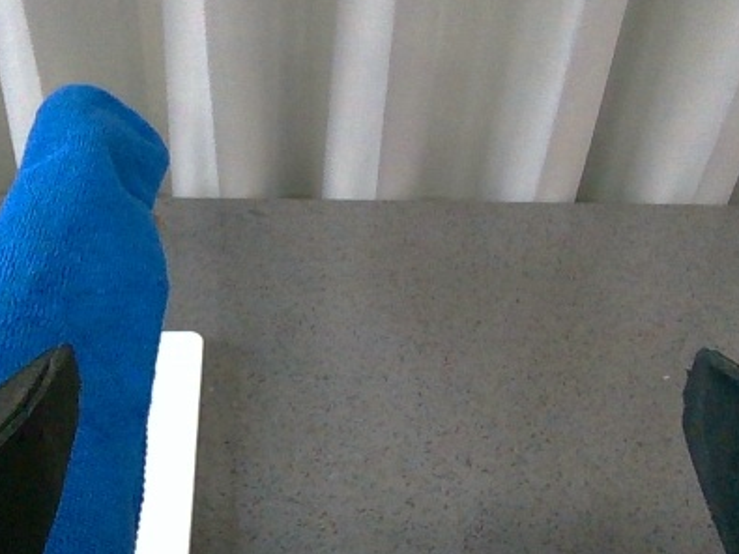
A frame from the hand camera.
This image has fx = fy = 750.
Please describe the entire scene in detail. A speckled grey surface fills most of the view, with pale curtains hanging in folds behind it. On the left stands a bright blue fabric item beside a flat white object with rounded corners. Dark gripper fingers are visible at the left and right edges.
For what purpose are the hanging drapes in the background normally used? Blocking light and providing privacy.
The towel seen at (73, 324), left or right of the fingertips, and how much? left: 6.9 cm
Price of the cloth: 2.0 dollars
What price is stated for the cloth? 2.0 dollars
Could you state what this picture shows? The picture shows a blue cloth and a flat white object on a speckled grey surface in front of light-coloured curtains, seen between two dark gripper fingers.
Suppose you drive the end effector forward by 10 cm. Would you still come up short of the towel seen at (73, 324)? no
